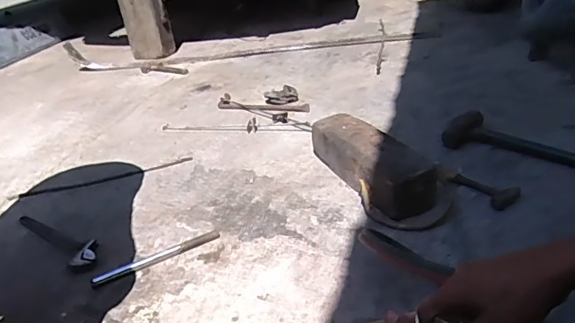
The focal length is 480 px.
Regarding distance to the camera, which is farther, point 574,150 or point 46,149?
point 46,149

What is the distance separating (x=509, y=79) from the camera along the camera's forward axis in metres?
1.763

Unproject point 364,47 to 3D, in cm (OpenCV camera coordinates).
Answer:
(37.2, -55.1, 231.9)

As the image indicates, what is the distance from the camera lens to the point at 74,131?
1813mm

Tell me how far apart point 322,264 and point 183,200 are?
1.520ft

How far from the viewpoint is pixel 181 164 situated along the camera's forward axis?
57.82 inches

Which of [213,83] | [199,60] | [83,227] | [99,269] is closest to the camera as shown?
[99,269]

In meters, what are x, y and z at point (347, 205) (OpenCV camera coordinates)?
(0.149, 0.108, 1.184)

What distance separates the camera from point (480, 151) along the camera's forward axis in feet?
4.407

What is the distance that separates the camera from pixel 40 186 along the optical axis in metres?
1.469

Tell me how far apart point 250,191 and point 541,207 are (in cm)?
70.8

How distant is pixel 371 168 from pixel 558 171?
0.498 metres

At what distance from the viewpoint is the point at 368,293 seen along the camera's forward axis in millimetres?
936

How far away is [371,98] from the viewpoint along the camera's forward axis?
68.76 inches

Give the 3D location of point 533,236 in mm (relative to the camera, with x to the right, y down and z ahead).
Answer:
(526, 161, 1023)

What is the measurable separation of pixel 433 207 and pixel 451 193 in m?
0.071

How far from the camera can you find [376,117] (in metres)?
1.592

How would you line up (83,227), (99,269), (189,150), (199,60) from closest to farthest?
(99,269) < (83,227) < (189,150) < (199,60)

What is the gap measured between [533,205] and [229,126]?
99.6 cm

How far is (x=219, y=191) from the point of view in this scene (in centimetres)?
130.2

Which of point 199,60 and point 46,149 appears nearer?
point 46,149

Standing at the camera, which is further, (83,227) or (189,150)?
(189,150)

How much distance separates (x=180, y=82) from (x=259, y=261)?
1376 millimetres
